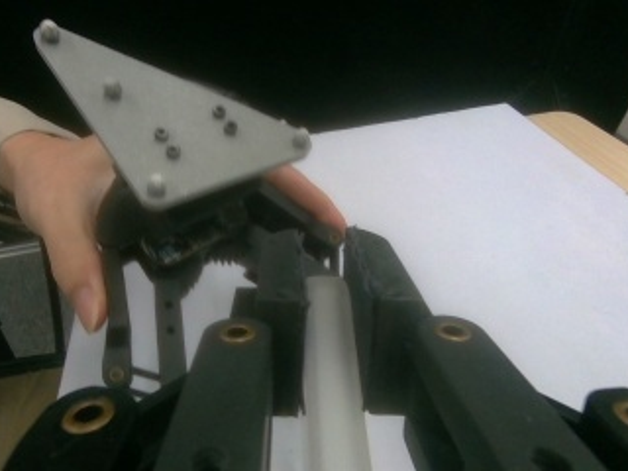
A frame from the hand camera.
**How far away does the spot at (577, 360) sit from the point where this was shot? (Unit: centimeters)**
28.4

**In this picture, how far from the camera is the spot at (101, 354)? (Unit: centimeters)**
28.7

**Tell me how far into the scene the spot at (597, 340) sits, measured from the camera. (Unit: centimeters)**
29.5

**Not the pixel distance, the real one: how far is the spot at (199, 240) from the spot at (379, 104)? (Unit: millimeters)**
1142

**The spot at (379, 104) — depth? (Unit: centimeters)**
123.0

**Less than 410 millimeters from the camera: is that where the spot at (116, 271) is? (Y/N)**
Y

